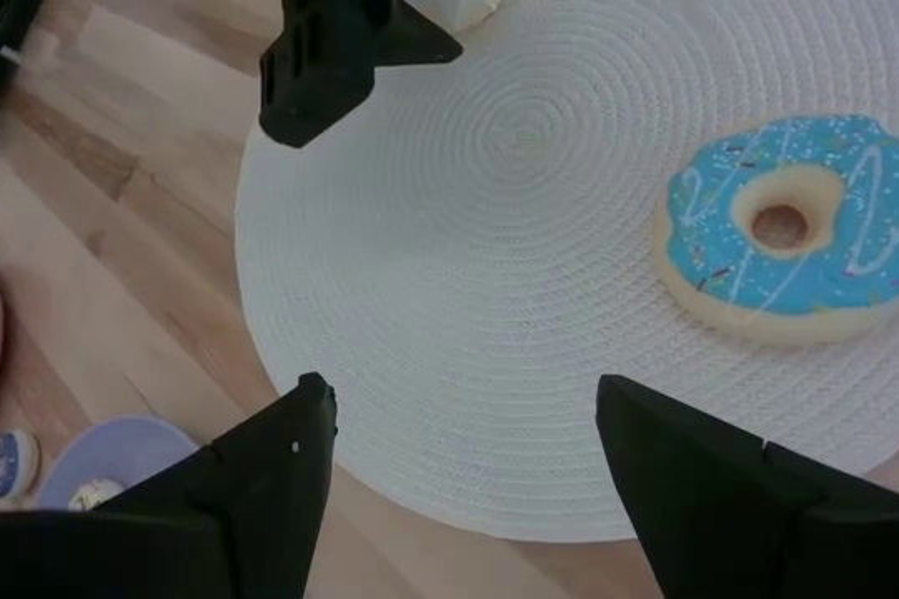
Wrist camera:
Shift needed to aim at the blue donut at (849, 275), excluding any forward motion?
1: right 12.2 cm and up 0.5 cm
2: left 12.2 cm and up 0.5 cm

1

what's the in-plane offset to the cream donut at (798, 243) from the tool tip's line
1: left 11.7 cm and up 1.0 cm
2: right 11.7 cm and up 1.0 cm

2

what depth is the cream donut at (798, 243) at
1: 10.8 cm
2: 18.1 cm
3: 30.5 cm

2

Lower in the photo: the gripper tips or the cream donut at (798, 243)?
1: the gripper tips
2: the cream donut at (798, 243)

1

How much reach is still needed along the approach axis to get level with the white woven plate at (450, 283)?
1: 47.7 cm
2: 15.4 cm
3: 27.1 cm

2

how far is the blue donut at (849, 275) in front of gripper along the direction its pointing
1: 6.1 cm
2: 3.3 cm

1

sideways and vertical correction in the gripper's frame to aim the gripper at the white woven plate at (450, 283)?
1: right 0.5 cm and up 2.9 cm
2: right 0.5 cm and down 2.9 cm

2

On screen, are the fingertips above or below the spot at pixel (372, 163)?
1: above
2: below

2

